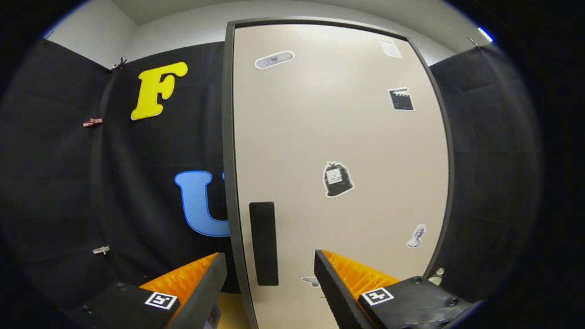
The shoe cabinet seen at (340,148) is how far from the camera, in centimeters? Around 25.4 cm
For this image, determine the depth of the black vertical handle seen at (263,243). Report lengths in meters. Around 0.238 m
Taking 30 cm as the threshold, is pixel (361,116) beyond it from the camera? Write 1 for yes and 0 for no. 0
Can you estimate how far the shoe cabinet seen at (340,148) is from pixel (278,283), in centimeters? Around 24.8 cm
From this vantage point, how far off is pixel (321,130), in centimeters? Around 25.3 cm
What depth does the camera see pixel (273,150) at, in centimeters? Around 24.6 cm
